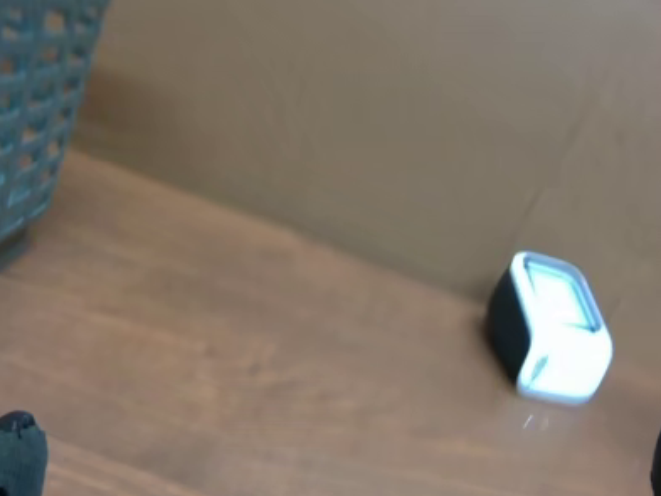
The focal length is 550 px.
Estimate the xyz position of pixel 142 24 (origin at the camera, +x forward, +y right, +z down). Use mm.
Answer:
(598, -206, -245)

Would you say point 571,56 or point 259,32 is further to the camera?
point 259,32

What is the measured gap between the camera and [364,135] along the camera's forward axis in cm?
60.5

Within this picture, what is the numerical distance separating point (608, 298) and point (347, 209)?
1.054 ft

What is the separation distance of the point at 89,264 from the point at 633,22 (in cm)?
54.8

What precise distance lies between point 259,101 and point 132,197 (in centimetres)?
17.4

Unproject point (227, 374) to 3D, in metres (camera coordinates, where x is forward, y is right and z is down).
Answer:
(0.394, -0.074, 0.091)

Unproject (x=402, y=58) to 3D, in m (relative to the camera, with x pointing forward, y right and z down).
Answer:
(0.568, 0.075, -0.198)

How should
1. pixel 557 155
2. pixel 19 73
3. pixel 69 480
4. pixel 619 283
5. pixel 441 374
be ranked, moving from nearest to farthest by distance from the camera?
pixel 69 480 < pixel 19 73 < pixel 441 374 < pixel 557 155 < pixel 619 283

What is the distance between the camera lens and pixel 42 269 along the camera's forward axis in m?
0.42

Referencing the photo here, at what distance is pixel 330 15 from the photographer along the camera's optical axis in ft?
1.85

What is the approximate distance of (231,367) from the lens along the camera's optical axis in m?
0.40

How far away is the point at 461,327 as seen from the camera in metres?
0.58

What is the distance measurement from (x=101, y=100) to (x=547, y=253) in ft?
1.79

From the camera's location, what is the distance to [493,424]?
44.9 cm

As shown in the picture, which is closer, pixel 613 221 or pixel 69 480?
pixel 69 480

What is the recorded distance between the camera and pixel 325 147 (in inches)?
24.26

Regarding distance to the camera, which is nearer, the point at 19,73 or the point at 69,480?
the point at 69,480

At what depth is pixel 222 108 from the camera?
619mm

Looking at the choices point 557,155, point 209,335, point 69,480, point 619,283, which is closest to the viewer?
point 69,480

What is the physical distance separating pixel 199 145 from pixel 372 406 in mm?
376

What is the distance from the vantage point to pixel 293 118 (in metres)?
0.61

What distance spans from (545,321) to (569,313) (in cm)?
4.0
